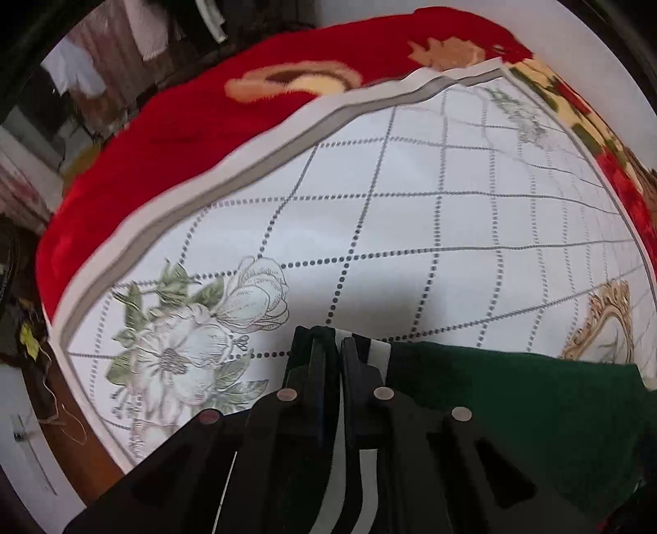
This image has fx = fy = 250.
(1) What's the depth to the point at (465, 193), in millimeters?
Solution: 176 millimeters.
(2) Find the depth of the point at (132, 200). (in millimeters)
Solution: 167 millimeters.
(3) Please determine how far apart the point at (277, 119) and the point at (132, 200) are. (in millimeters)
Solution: 153 millimeters.
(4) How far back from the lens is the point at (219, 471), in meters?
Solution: 0.053 meters.
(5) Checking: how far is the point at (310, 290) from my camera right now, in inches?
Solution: 6.0 inches.
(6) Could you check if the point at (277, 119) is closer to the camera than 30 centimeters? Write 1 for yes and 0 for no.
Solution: 1
